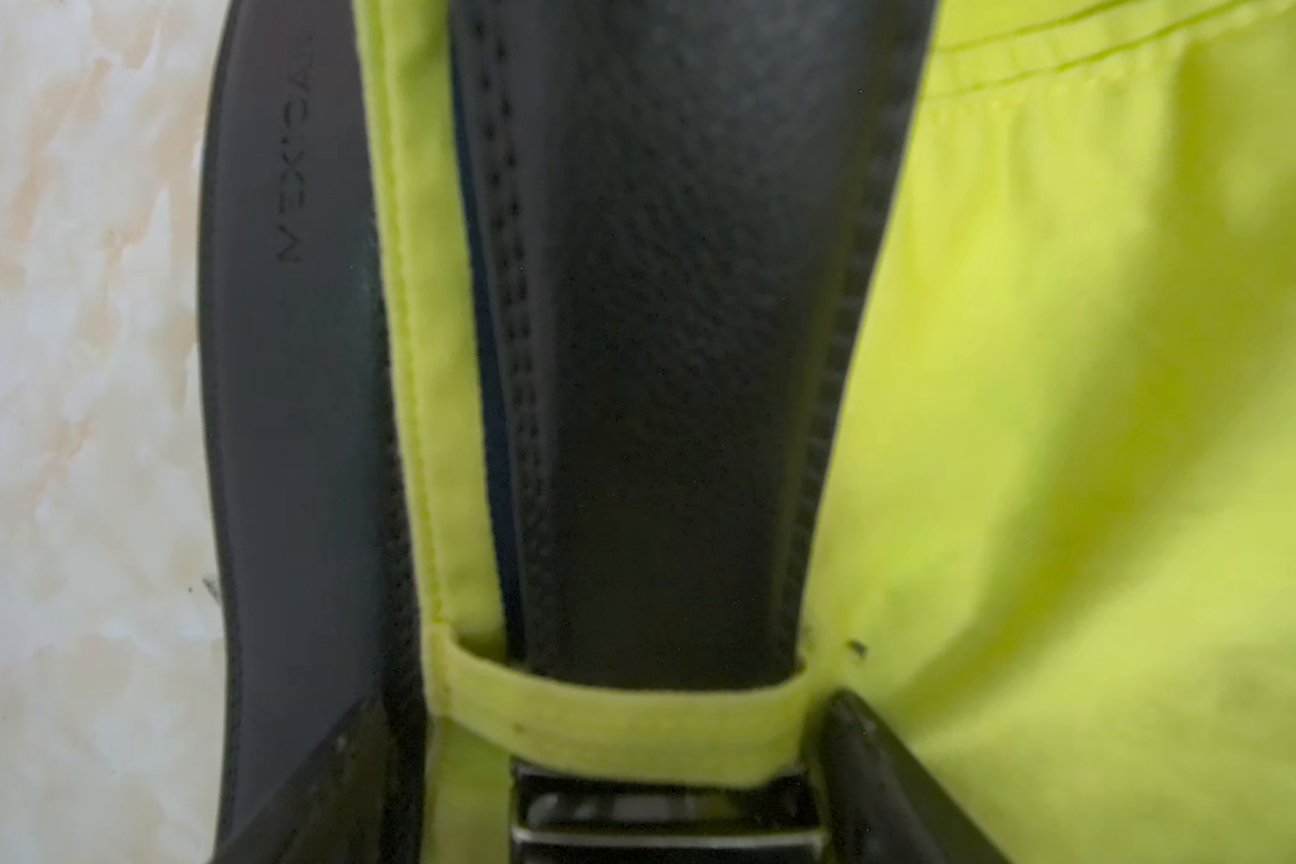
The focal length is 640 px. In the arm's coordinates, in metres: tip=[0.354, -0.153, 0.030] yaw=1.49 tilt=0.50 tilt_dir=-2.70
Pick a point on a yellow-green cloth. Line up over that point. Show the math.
Yellow-green cloth: at (1171, 570)
Spot straight below the gripper: (610, 737)
Error right in the image ≈ 0.075 m
Error up in the image ≈ 0.026 m
Image right, in the arm's axes = (cos(yaw), sin(yaw)) = (cos(1.49), sin(1.49)) = (0.081, 0.997)
Image up, in the arm's axes = (-sin(yaw), cos(yaw)) = (-0.997, 0.081)
Move = error right * image right + error up * image up = 0.075 * (0.081, 0.997) + 0.026 * (-0.997, 0.081) = (-0.020, 0.077) m
Target = tip + move = (0.354, -0.153) + (-0.020, 0.077) = (0.334, -0.076) m
Length of the move = sqrt((-0.020)^2 + 0.077^2) = 0.080 m
Lined up to begin with (within 0.02 m)? 0.080 >= 0.02, so no
